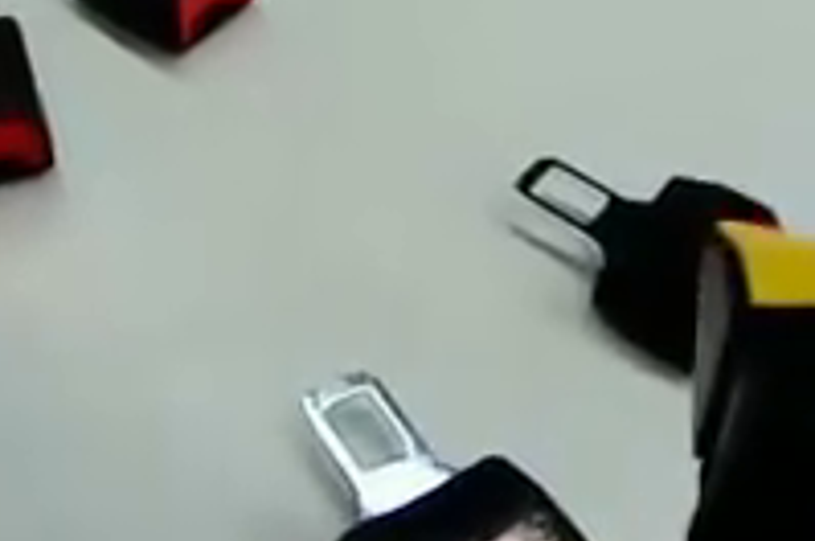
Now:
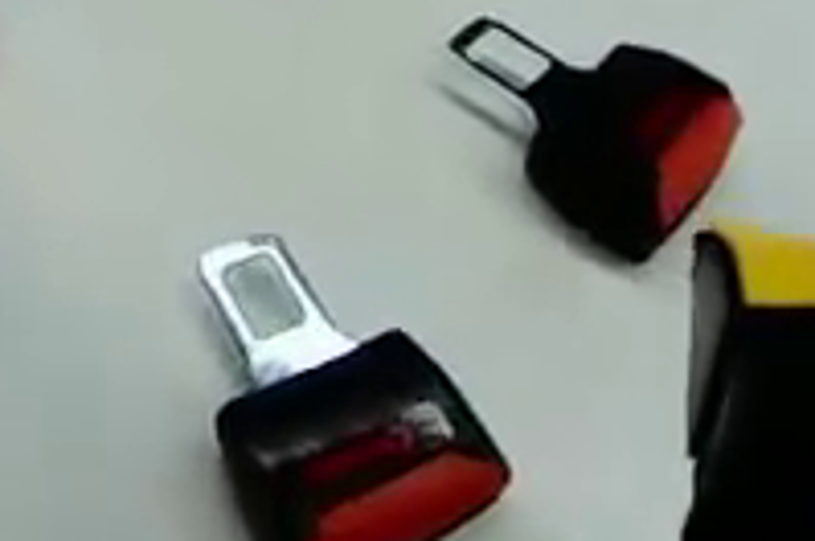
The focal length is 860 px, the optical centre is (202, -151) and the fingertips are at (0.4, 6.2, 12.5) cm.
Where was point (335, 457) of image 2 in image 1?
out of view
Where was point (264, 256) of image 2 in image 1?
[362, 394]
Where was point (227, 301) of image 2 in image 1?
[331, 438]
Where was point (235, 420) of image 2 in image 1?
out of view
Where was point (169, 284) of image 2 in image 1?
[273, 425]
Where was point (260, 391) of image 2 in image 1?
[373, 521]
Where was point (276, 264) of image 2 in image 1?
[374, 401]
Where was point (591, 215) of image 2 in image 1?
[657, 338]
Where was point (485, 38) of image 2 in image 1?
[548, 177]
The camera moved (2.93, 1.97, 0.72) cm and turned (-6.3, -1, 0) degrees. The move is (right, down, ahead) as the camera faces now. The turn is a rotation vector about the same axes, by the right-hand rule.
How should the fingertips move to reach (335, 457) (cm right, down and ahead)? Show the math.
Same point in image 1: out of view, so can't triangulate
Depth ≈ 13.1 cm
Right of the camera ≈ 2.5 cm
Down from the camera ≈ 11.5 cm
From the fingertips = (right, down, depth) - fingertips = (2.5, 11.5, 13.1) - (0.4, 6.2, 12.5) = (2.1, 5.3, 0.6) cm
Would the fingertips close on that exact spot? no
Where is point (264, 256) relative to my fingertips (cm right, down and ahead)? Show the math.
Same point in image 1: (362, 394)
Lens distortion: too large to triangulate
Depth ≈ 19.2 cm
Right of the camera ≈ 1.5 cm
Down from the camera ≈ 9.9 cm
From the fingertips = (right, down, depth) - fingertips = (1.5, 9.9, 19.2) - (0.4, 6.2, 12.5) = (1.1, 3.7, 6.7) cm
Would the fingertips close on that exact spot? no
